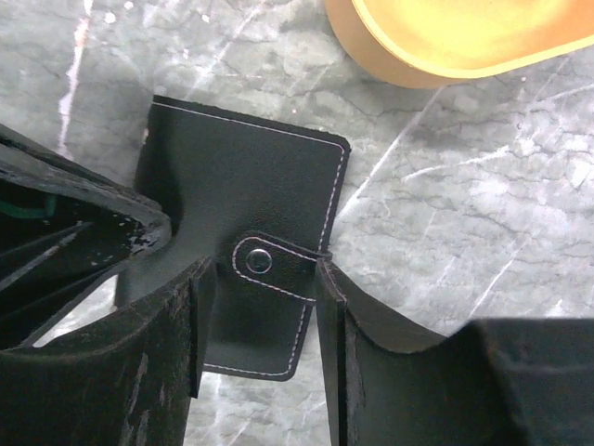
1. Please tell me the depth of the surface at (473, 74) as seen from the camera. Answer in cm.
~12.1 cm.
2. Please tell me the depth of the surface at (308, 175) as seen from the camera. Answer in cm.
~15.2 cm.
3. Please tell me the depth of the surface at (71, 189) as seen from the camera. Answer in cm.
~10.2 cm.
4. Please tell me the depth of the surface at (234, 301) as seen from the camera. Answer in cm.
~16.4 cm.
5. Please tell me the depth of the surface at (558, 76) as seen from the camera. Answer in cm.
~16.9 cm.
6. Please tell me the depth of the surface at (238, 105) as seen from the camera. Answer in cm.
~15.9 cm.
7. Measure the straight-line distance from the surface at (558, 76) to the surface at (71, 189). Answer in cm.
~18.6 cm.
